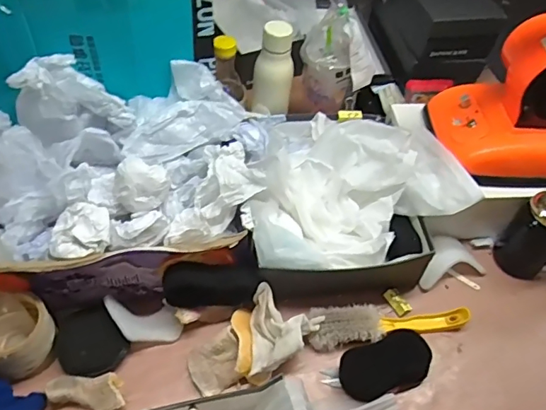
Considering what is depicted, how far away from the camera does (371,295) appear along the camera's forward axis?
0.767 meters

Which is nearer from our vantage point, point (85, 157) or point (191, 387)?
point (191, 387)

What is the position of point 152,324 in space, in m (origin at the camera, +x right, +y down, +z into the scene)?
(-0.167, 0.166, 0.685)

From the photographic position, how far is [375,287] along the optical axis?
769 mm

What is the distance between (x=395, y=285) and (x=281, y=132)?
319mm

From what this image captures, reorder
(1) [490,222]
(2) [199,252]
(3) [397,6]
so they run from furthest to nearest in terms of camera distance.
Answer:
(3) [397,6], (1) [490,222], (2) [199,252]

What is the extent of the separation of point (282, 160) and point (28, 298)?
1.217ft

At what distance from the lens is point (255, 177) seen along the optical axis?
25.92 inches

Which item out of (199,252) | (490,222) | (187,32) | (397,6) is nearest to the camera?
(199,252)

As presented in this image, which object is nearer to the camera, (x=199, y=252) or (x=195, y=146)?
(x=199, y=252)

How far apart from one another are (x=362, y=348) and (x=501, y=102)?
0.429m

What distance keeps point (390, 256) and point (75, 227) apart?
0.451 metres

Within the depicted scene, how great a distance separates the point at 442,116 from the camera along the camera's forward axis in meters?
0.809

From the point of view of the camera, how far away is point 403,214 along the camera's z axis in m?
0.761

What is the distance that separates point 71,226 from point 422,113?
23.11 inches

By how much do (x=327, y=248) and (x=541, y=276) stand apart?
0.380 metres

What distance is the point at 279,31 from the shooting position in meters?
0.786

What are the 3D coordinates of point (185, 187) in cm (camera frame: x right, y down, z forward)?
(-12.6, -2.5, 71.2)

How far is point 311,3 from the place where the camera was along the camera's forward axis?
46.86 inches

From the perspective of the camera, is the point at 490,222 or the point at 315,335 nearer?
the point at 315,335

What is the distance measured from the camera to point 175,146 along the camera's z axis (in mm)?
718

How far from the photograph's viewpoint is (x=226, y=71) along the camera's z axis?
889 mm

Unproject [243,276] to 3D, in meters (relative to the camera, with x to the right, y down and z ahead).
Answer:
(-0.041, 0.101, 0.695)
